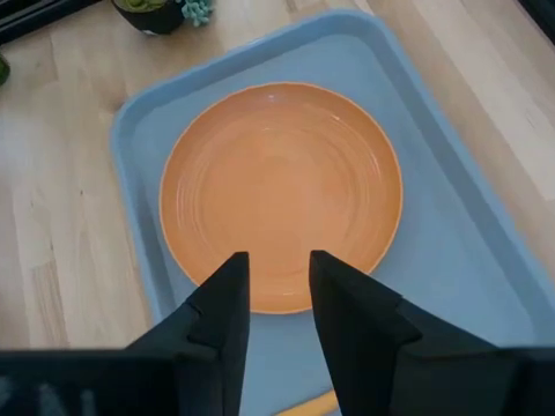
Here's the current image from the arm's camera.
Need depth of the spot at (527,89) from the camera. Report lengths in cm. I'd estimate 42.5cm.
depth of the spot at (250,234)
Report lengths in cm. The camera is 39.9cm from the spot at (250,234).
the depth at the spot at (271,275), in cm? Close to 38.3cm.
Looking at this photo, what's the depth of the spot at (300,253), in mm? Close to 389mm.
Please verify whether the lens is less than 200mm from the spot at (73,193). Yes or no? No.
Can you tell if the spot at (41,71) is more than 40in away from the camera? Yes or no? No.
